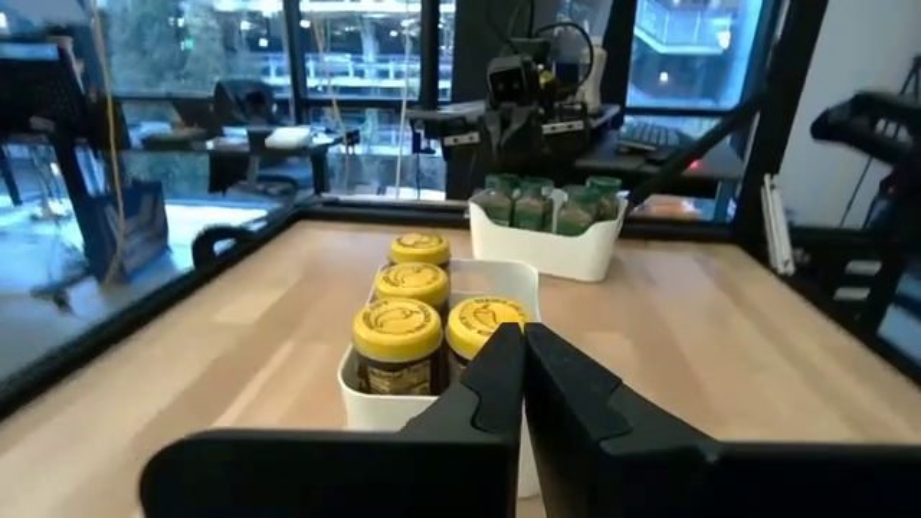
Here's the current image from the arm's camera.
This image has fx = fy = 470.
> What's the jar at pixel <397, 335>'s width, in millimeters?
About 45 mm
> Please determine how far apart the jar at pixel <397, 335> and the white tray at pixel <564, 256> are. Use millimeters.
About 376 mm
